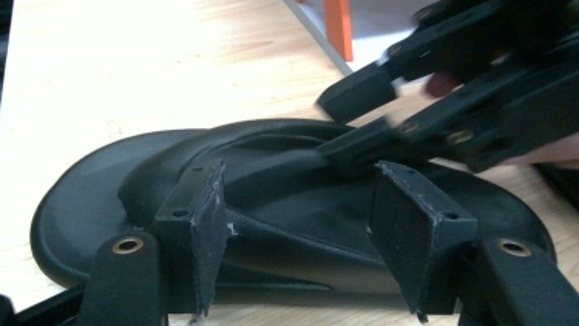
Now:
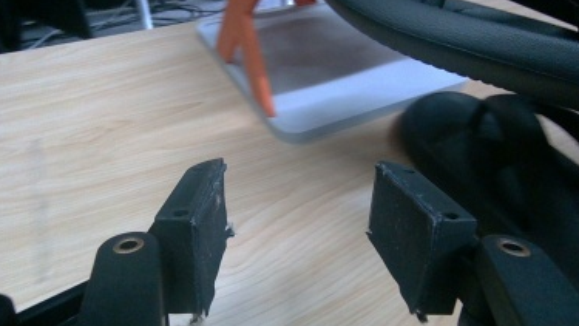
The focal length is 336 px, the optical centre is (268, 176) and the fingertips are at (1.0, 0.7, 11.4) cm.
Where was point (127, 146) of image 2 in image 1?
[198, 79]
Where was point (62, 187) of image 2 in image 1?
[135, 115]
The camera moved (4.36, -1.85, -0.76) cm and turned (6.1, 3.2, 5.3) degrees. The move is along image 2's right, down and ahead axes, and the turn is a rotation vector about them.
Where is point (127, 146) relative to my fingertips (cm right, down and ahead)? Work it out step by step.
In image 1: (198, 79)
Lens distortion: small
With the camera's turn undone = (198, 79) rotated by (-6.1, -3.2, -5.3) degrees = (173, 123)
Shift in x = 173 - 127 = 46 px
Pixels from centre = 173 - 268 = -95 px
Depth = (focal length * move right - pixels from centre * move ahead) / shift = (336 * 4.36 - (-95) * (-0.76)) / 46 = (1464.96 - 72.2) / 46 = 1392.76 / 46 = 30.3 cm
Right of the camera ~ -12.8 cm
Down from the camera ~ -2.8 cm
From the fingertips = (right, down, depth) - fingertips = (-12.8, -2.8, 30.3) - (1.0, 0.7, 11.4) = (-13.8, -3.5, 18.9) cm
Between the fingers? no
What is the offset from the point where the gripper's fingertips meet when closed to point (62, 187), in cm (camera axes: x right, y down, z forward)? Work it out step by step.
In image 1: (135, 115)
Lens distortion: small
With the camera's turn undone = (135, 115) rotated by (-6.1, -3.2, -5.3) degrees = (111, 164)
Shift in x = 111 - 62 = 49 px
Pixels from centre = 111 - 268 = -157 px
Depth = (focal length * move right - pixels from centre * move ahead) / shift = (336 * 4.36 - (-157) * (-0.76)) / 49 = (1464.96 - 119.32) / 49 = 1345.64 / 49 = 27.5 cm
Right of the camera ~ -17.0 cm
Down from the camera ~ 0.9 cm
From the fingertips = (right, down, depth) - fingertips = (-17.0, 0.9, 27.5) - (1.0, 0.7, 11.4) = (-18.0, 0.2, 16.1) cm
Between the fingers? no
